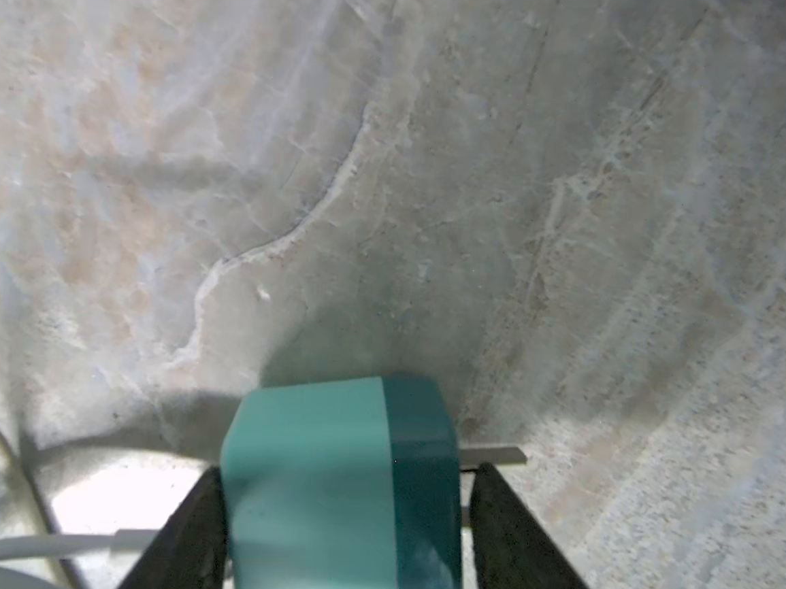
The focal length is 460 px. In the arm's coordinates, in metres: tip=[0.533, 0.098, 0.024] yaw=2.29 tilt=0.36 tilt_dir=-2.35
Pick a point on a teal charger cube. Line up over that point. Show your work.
Teal charger cube: at (312, 498)
Going straight down, the gripper lands at: (342, 491)
Error right in the image ≈ -0.005 m
Error up in the image ≈ 0.006 m
Image right, in the arm's axes = (cos(yaw), sin(yaw)) = (cos(2.29), sin(2.29)) = (-0.659, 0.752)
Image up, in the arm's axes = (-sin(yaw), cos(yaw)) = (-0.752, -0.659)
Move = error right × image right + error up × image up = -0.005 × (-0.659, 0.752) + 0.006 × (-0.752, -0.659) = (-0.001, -0.008) m
Target = tip + move = (0.533, 0.098) + (-0.001, -0.008) = (0.532, 0.090) m
Length of the move = √((-0.001)² + (-0.008)²) = 0.008 m
Lined up before moving (within 0.02 m)? 0.008 < 0.02, so yes
